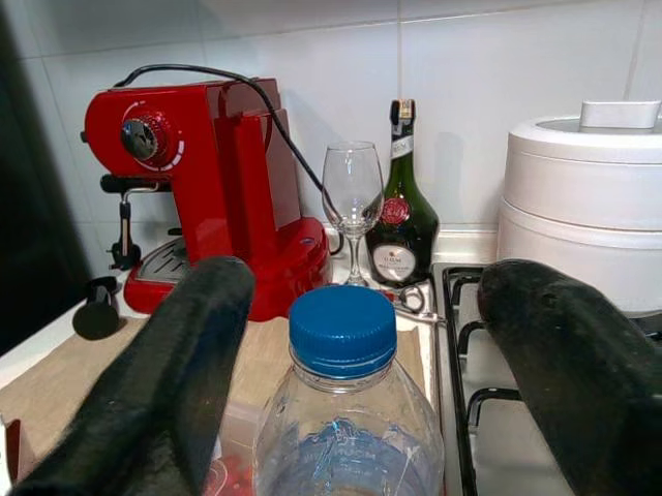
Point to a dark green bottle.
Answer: (399,226)
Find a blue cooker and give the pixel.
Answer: No blue cooker visible
